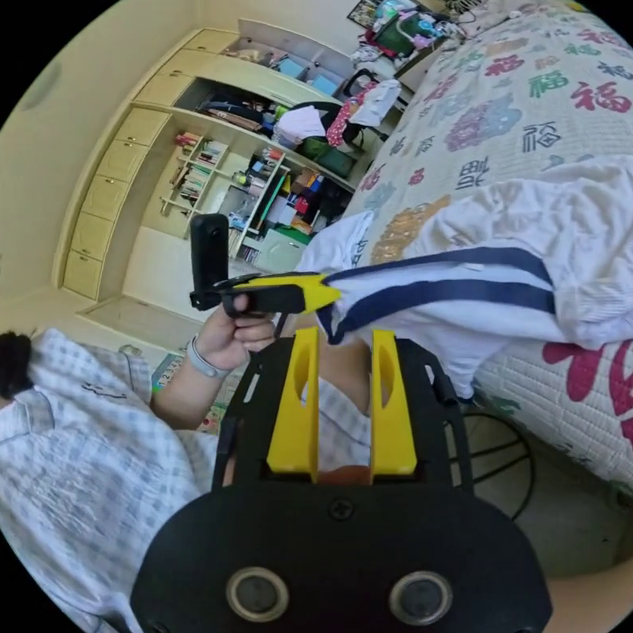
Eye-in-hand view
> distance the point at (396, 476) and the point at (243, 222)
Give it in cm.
~229.3 cm
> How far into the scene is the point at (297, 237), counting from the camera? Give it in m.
~2.164 m
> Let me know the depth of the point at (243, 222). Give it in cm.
~201.7 cm
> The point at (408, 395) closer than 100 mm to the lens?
Yes
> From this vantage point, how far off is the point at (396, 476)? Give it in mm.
~52 mm
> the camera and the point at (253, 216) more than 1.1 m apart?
Yes
